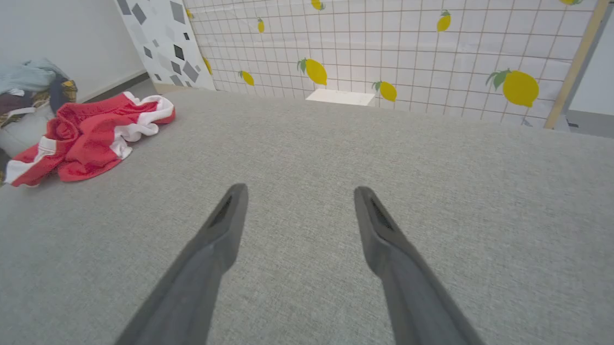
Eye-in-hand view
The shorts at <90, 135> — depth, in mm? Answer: approx. 318 mm
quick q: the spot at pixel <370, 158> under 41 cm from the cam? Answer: yes
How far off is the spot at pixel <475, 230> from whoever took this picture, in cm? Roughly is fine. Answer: approx. 20 cm
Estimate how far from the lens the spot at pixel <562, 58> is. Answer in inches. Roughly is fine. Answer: approx. 24 in
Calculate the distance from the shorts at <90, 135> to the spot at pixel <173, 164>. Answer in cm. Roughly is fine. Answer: approx. 11 cm
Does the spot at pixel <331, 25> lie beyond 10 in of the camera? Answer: yes
